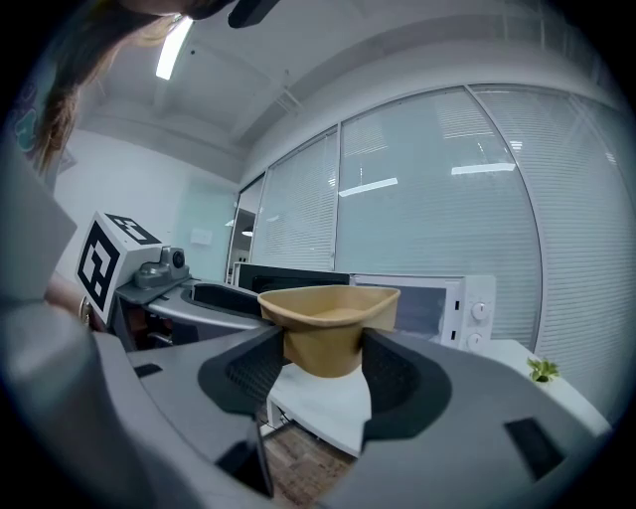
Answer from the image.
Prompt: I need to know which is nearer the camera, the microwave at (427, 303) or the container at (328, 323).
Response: the container

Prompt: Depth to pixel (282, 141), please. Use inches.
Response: around 62.8 in

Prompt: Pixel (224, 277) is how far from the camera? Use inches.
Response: around 80.7 in

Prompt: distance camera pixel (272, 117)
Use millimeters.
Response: around 1852 mm

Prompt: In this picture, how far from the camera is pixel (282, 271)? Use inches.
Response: around 12.2 in

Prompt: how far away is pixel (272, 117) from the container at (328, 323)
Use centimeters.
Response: around 295.2 cm

